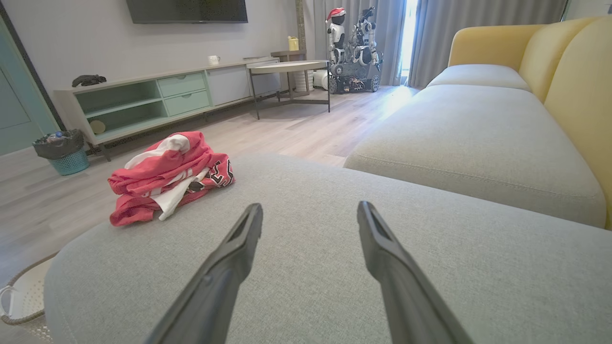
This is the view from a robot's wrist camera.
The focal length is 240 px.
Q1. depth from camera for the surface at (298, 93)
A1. Depth: 326cm.

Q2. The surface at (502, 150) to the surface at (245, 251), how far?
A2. Estimated: 68cm.

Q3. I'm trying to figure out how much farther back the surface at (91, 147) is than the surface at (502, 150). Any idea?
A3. 131cm behind.

